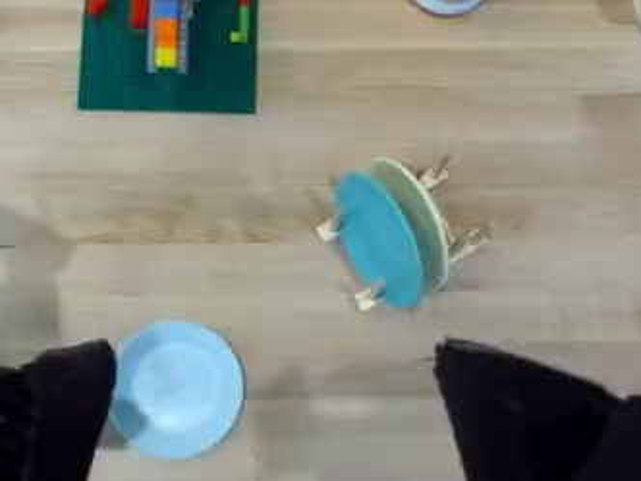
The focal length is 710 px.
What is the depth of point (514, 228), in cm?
62.3
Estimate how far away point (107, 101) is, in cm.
63.6
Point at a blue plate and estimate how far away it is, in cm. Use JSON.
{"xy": [178, 395], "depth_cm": 59.1}
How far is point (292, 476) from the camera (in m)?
0.59
